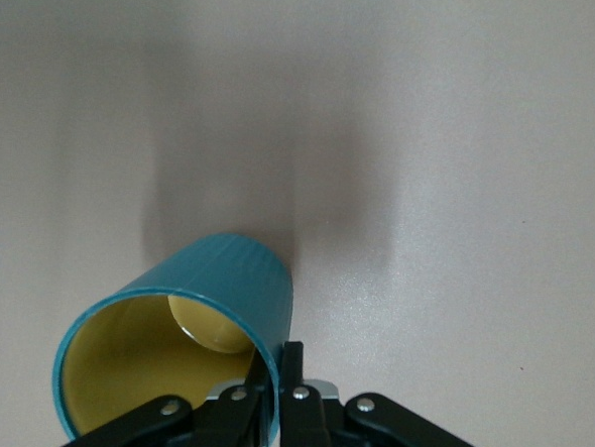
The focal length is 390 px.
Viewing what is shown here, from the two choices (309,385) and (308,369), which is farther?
(308,369)

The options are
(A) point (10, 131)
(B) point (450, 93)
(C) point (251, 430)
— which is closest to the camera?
(C) point (251, 430)

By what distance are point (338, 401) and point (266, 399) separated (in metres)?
0.024

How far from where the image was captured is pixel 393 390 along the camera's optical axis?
0.222 meters

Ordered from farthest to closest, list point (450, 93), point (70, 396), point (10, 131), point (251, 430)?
1. point (10, 131)
2. point (450, 93)
3. point (70, 396)
4. point (251, 430)

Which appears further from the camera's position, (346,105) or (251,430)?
(346,105)

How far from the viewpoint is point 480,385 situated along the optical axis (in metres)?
0.217

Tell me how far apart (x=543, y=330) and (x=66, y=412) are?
0.226m

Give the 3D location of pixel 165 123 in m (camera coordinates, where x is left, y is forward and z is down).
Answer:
(0.071, 0.211, -0.054)

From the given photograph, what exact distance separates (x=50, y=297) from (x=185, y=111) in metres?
0.136

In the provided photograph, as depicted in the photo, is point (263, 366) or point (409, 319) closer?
point (263, 366)

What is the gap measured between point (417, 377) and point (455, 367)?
0.022 meters

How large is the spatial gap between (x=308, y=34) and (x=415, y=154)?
8.3 cm

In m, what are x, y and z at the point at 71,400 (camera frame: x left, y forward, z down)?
(0.079, 0.137, 0.062)

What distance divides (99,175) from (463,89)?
0.200 metres

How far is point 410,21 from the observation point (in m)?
0.192

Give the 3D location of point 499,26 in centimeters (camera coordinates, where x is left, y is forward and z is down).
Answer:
(-10.0, 18.9, -9.8)

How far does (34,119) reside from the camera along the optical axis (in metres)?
0.217

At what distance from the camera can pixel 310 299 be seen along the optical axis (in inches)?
8.59

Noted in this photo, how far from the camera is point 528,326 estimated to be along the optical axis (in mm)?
210

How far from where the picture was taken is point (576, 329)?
8.17 inches

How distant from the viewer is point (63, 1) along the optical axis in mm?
206

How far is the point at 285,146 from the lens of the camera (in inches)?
8.15
